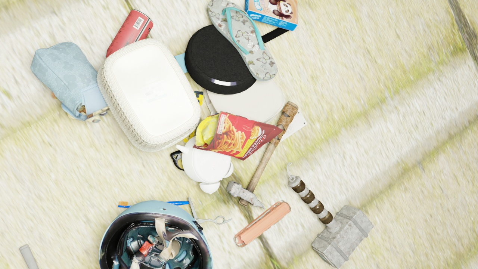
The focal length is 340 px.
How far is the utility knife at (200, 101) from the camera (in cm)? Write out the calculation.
Opposite edges: (199, 91), (187, 141)
Actual size across the line of sight ≈ 13.9 cm
Size in the image = √((199 - 187)² + (141 - 91)²) = 51 px
Depth = focal length · actual size / size in the image = 340 · 13.9 / 51 = 92.7 cm
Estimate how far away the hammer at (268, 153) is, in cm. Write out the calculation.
Opposite edges: (293, 103), (240, 203)
Actual size across the line of sight ≈ 31.9 cm
Size in the image = √((293 - 240)² + (203 - 103)²) = 113 px
Depth = focal length · actual size / size in the image = 340 · 31.9 / 113 = 96.0 cm
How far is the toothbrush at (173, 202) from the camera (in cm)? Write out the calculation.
Opposite edges: (117, 206), (188, 202)
Actual size across the line of sight ≈ 18.4 cm
Size in the image = √((188 - 117)² + (206 - 202)²) = 71 px
Depth = focal length · actual size / size in the image = 340 · 18.4 / 71 = 88.1 cm
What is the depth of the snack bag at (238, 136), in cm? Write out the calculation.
Opposite edges: (194, 147), (282, 130)
Actual size across the line of sight ≈ 21.9 cm
Size in the image = √((282 - 194)² + (147 - 130)²) = 90 px
Depth = focal length · actual size / size in the image = 340 · 21.9 / 90 = 82.7 cm
